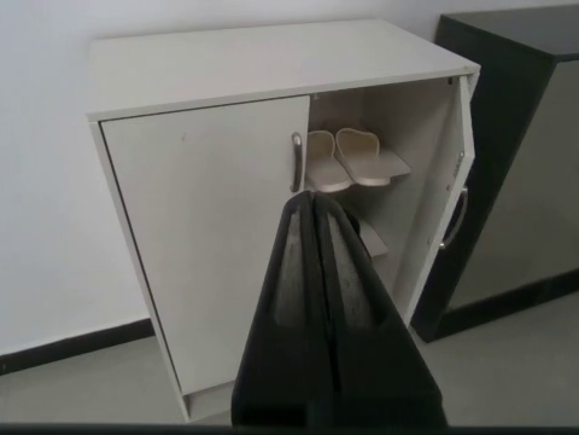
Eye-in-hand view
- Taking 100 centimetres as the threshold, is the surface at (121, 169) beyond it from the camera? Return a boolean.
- False
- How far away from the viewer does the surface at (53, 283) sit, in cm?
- That's 84.3 centimetres.
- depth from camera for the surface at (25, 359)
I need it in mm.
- Close to 935 millimetres.
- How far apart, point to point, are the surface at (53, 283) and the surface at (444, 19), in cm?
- It comes to 97.3 centimetres.
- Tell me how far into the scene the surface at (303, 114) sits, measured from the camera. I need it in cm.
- Its depth is about 48.5 centimetres.
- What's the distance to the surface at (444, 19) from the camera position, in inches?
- I'd estimate 30.6 inches.
